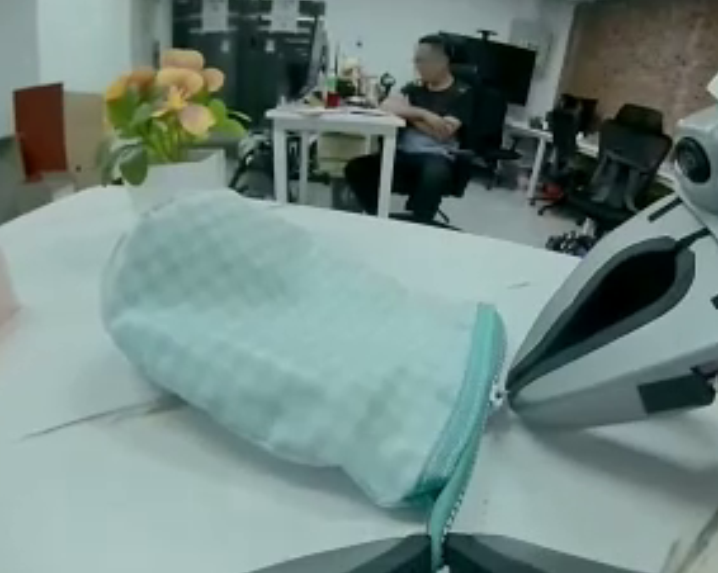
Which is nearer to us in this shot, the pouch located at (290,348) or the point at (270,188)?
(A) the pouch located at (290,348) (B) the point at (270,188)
A
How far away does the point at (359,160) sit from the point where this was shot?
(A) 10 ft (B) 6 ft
B
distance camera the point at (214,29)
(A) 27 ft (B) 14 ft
B
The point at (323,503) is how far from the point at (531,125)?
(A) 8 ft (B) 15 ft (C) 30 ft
B
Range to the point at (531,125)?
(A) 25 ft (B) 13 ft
B
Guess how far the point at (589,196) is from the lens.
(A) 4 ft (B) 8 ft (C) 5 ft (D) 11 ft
B
